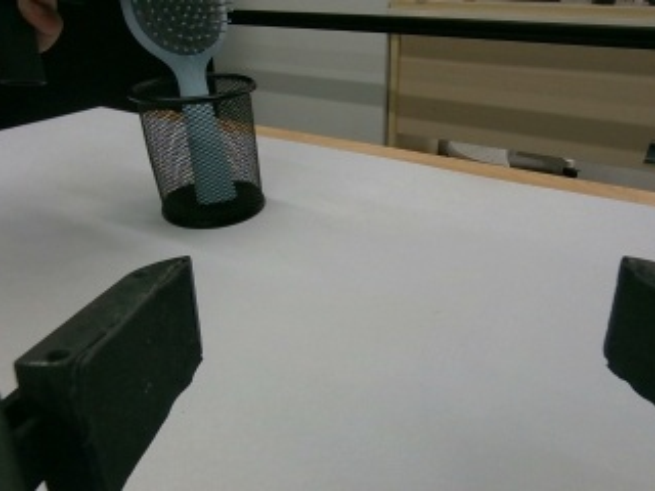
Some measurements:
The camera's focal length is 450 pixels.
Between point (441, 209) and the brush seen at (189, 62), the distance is 22.2 cm.
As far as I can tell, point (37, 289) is 28.3 cm from the camera.
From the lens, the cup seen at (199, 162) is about 32.3 cm away.
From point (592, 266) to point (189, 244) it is 28.0 cm.
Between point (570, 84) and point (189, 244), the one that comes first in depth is point (189, 244).
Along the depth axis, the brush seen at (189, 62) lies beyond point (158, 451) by 14.5 cm.
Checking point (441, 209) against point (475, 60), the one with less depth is point (441, 209).
